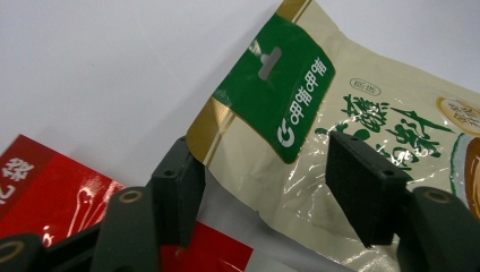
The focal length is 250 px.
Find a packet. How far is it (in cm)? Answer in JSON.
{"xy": [307, 86], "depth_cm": 13.1}
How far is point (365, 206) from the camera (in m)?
0.073
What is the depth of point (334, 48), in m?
0.148
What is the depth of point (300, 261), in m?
0.104
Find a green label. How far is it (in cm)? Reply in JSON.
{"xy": [272, 88], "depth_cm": 11.6}
